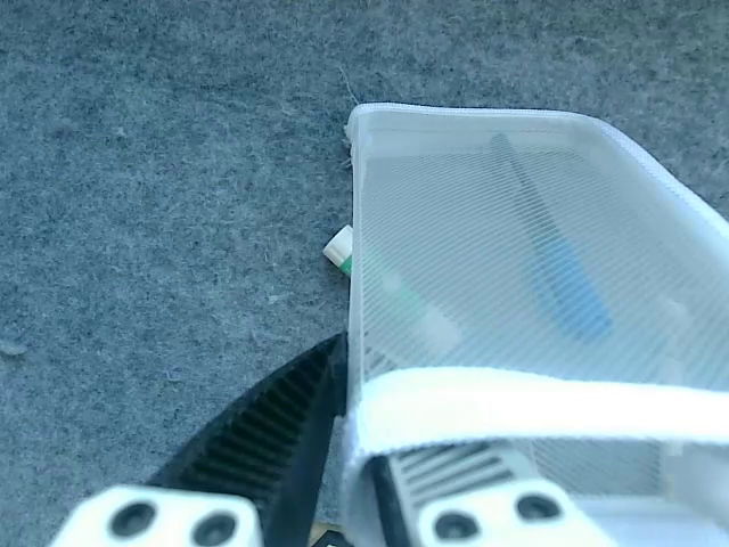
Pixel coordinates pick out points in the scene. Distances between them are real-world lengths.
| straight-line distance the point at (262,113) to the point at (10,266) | 6.5 in. |
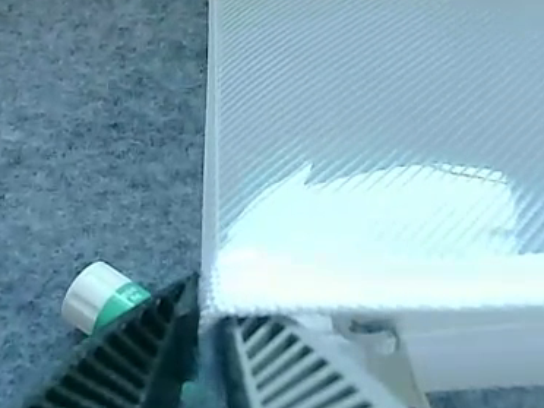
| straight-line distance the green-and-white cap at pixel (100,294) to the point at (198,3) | 5.0 in. |
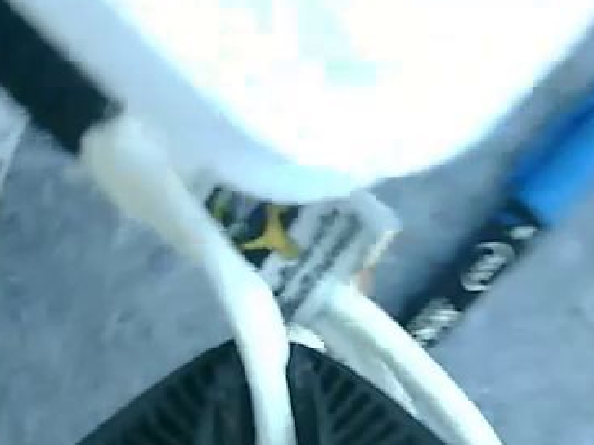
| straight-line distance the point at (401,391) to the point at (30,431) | 3.5 in. |
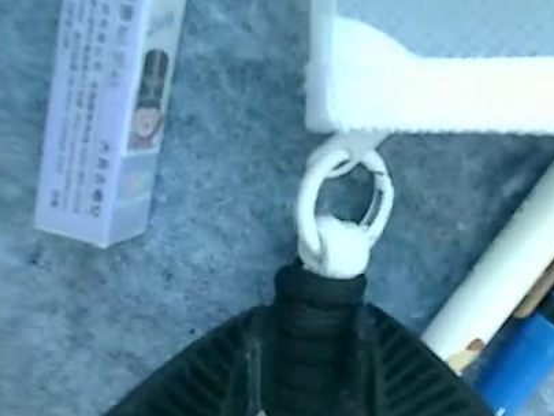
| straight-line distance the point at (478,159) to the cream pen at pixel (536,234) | 0.7 in. |
